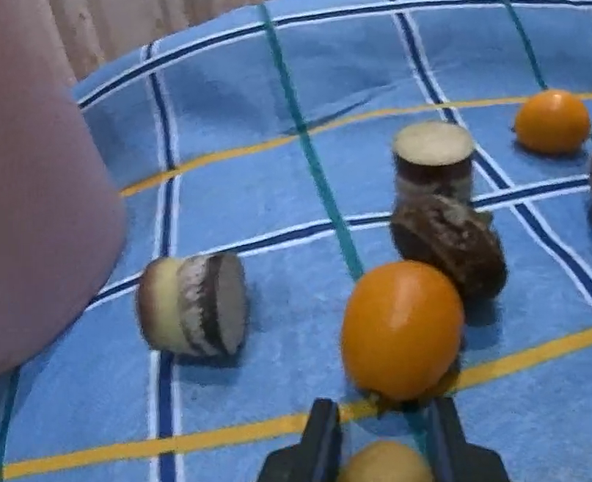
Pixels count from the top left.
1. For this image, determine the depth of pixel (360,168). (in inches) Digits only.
8.3
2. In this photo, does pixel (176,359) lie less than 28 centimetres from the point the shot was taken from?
yes
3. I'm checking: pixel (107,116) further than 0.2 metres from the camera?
yes
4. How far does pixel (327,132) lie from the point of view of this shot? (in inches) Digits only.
9.3
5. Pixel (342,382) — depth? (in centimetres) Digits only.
13.2
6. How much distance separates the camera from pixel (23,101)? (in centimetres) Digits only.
14.7
